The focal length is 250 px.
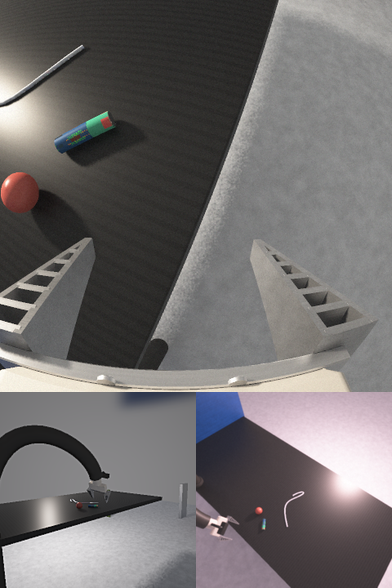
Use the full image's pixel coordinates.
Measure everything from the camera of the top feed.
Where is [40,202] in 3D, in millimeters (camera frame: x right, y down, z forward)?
(-166, 8, 225)

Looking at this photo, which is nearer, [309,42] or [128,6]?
[128,6]

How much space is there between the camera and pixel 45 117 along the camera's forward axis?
0.812 ft

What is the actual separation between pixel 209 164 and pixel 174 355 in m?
1.037

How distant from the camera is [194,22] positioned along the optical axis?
0.252 meters

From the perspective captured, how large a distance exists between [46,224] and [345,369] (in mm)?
1350

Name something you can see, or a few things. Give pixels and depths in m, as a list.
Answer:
- ball (19,192): 0.191 m
- battery (85,131): 0.216 m

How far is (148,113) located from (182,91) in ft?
0.134

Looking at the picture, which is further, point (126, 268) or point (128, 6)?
point (128, 6)

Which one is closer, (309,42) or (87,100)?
(87,100)

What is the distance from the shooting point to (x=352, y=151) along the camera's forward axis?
102.8 cm

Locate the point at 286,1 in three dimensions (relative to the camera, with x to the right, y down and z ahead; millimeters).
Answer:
(673, -1354, 1262)

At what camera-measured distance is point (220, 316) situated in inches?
37.53

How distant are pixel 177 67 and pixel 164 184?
130mm

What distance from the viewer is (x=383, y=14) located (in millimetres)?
1190

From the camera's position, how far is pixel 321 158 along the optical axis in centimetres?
103.9

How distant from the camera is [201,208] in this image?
0.208 m

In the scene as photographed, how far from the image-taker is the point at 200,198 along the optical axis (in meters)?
0.209
